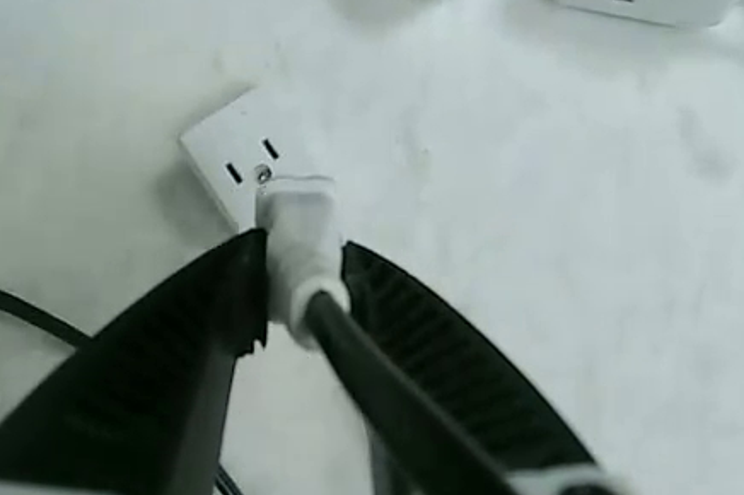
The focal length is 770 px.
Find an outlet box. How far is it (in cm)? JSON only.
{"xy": [249, 142], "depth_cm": 21.2}
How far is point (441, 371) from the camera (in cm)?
9.8
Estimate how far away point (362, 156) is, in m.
0.230
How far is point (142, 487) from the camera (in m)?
0.080
